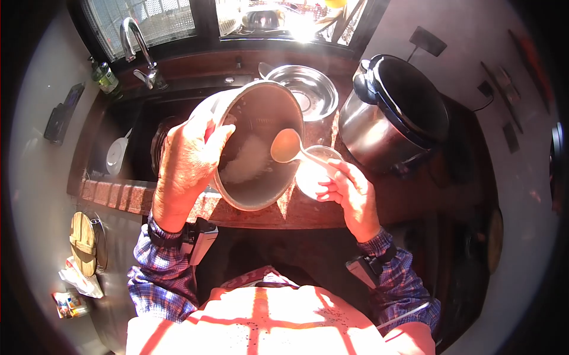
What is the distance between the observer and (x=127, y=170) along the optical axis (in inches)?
18.70

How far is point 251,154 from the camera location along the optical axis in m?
0.460

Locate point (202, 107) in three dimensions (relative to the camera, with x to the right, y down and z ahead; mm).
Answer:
(-154, -112, 290)

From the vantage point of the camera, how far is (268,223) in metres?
0.442

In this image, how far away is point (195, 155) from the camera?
6.91 inches

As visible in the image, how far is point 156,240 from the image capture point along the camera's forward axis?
16.9 centimetres

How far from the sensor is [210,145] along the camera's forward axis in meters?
0.202

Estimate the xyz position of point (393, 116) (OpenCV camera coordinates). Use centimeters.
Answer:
(19.9, -10.1, 29.1)

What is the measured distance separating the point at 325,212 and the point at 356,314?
0.946 ft

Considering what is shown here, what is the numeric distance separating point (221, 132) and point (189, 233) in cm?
13.6

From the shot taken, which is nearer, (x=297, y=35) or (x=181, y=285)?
(x=181, y=285)

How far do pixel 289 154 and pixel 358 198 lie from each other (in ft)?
0.602

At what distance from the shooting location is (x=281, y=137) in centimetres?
39.3

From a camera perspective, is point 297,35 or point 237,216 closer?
point 237,216

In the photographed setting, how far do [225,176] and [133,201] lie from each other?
1.105 feet

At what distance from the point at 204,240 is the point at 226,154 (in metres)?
0.264

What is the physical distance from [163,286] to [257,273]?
29.0 centimetres

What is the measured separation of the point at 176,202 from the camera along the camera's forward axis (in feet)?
0.555

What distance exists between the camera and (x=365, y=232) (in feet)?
0.851

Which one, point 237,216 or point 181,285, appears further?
point 237,216

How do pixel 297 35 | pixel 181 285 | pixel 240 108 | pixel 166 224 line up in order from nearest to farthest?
pixel 166 224 → pixel 181 285 → pixel 240 108 → pixel 297 35

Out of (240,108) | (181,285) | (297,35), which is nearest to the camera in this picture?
(181,285)

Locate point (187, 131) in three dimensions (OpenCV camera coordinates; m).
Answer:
(-0.107, -0.041, 0.172)
